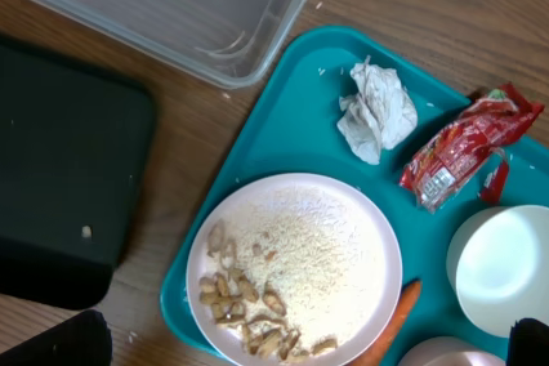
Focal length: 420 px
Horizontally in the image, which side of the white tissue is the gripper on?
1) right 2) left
2) left
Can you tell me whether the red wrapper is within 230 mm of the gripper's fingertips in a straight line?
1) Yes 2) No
2) No
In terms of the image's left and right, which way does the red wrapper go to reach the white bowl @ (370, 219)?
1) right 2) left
2) left
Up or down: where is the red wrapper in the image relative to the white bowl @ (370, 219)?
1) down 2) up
2) up
